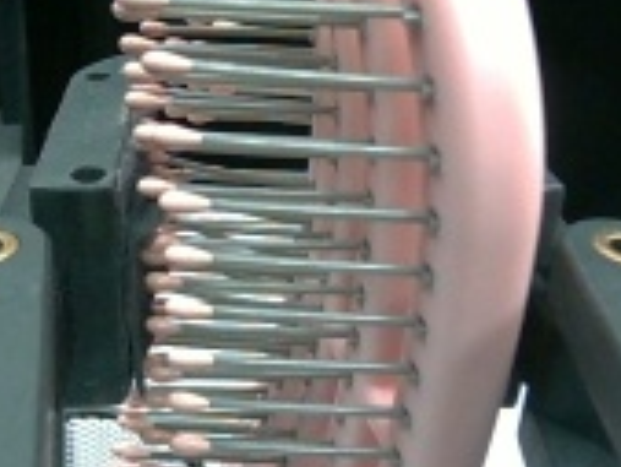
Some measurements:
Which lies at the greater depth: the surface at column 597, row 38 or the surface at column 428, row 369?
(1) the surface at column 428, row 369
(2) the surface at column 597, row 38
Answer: (2)
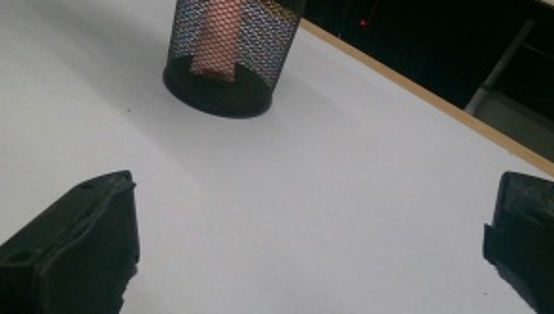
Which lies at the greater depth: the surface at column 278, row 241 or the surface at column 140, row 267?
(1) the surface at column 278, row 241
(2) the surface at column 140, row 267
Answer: (1)
